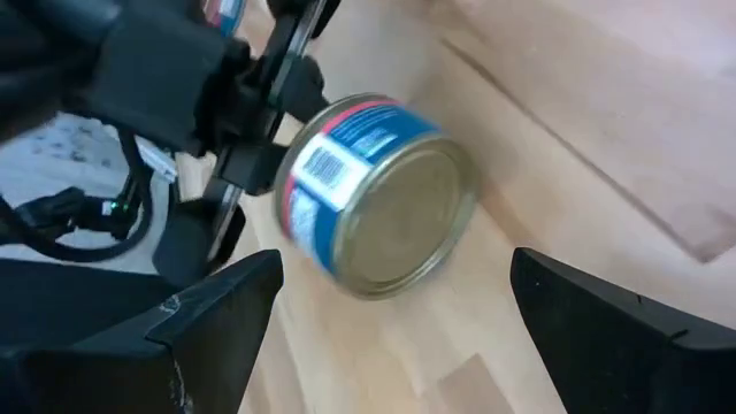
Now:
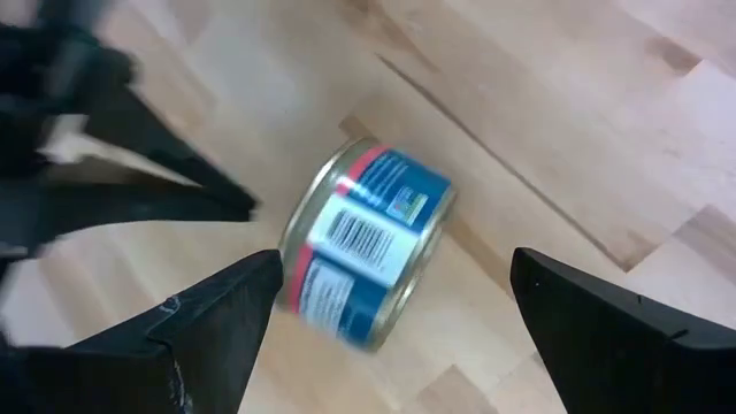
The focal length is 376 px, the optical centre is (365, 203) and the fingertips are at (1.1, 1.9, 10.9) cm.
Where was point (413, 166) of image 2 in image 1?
[402, 114]
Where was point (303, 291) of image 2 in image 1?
[290, 220]
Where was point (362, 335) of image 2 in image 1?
[326, 261]
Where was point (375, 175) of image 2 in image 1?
[359, 118]
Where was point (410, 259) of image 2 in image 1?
[361, 186]
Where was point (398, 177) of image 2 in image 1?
[379, 121]
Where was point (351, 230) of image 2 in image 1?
[320, 162]
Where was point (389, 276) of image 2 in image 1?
[338, 201]
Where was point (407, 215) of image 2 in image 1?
[368, 149]
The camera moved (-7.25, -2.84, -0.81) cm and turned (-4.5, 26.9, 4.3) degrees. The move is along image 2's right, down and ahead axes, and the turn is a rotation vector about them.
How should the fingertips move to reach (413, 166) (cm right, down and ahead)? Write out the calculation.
Same point in image 1: (402, 114)
Lens distortion: small
Corrected for the turn = (402, 114) rotated by (4.5, -26.9, -4.3) degrees = (208, 78)
Parallax in x = 208 - 413 = -205 px
Pixels from centre = 208 - 365 = -157 px
Depth = (focal length * move right - pixels from centre * move ahead) / parallax = (376 * (-7.25) - (-157) * (-0.81)) / (-205) = (-2726 - 127.17) / (-205) = -2853.17 / (-205) = 13.9 cm
Right of the camera = (x - centre x) * depth / focal length = (413 - 365) * 13.9 / 376 = 1.8 cm
Down from the camera = (y - centre y) * depth / focal length = (166 - 203) * 13.9 / 376 = -1.4 cm
From the fingertips = (right, down, depth) - fingertips = (1.8, -1.4, 13.9) - (1.1, 1.9, 10.9) = (0.7, -3.3, 3.0) cm
Would closing now pinch that exact spot? no
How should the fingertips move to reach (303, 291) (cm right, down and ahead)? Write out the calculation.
Same point in image 1: (290, 220)
Lens distortion: small
Corrected for the turn = (290, 220) rotated by (4.5, -26.9, -4.3) degrees = (71, 205)
Parallax in x = 71 - 303 = -232 px
Pixels from centre = 71 - 365 = -294 px
Depth = (focal length * move right - pixels from centre * move ahead) / parallax = (376 * (-7.25) - (-294) * (-0.81)) / (-232) = (-2726 - 238.14) / (-232) = -2964.14 / (-232) = 12.8 cm
Right of the camera = (x - centre x) * depth / focal length = (303 - 365) * 12.8 / 376 = -2.1 cm
Down from the camera = (y - centre y) * depth / focal length = (291 - 203) * 12.8 / 376 = 3.0 cm
From the fingertips = (right, down, depth) - fingertips = (-2.1, 3.0, 12.8) - (1.1, 1.9, 10.9) = (-3.2, 1.1, 1.9) cm
Would closing now pinch that exact spot? maybe
